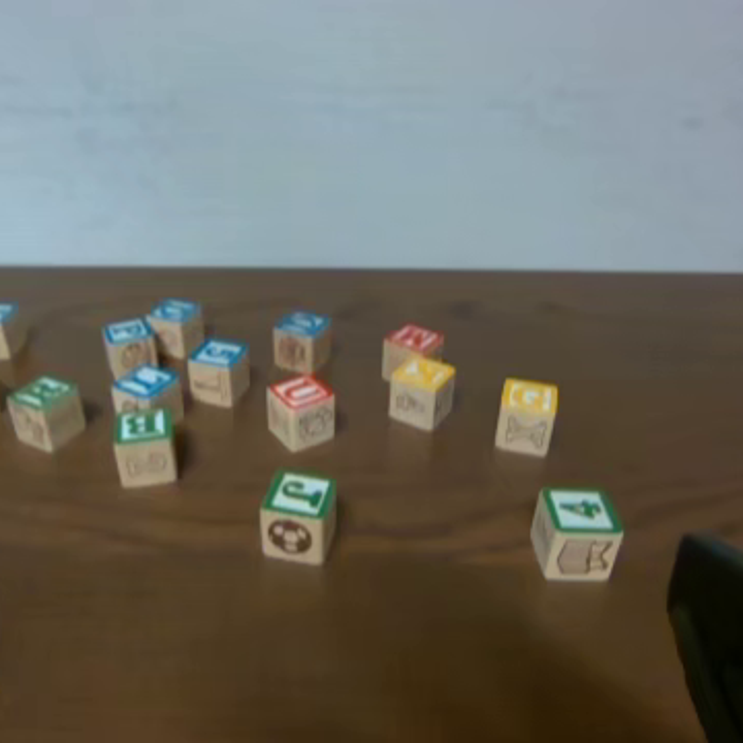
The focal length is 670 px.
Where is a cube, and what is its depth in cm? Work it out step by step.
Pixel: (48, 413)
Opposite edges: (14, 430), (79, 398)
Size in pixels = √((79 − 14)² + (430 − 398)²) = 72 px
Actual size ≈ 4.3 cm
Distance from the camera = focal length × actual size ÷ size in pixels = 670 × 4.3 ÷ 72 = 40.0 cm
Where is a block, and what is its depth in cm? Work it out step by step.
Pixel: (574, 525)
Opposite edges: (576, 490), (576, 578)
Size in pixels = 578 − 490 = 88 px
Actual size ≈ 4.0 cm
Distance from the camera = focal length × actual size ÷ size in pixels = 670 × 4.0 ÷ 88 = 30.5 cm
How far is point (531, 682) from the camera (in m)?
0.27
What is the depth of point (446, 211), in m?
0.60
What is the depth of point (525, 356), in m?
0.49
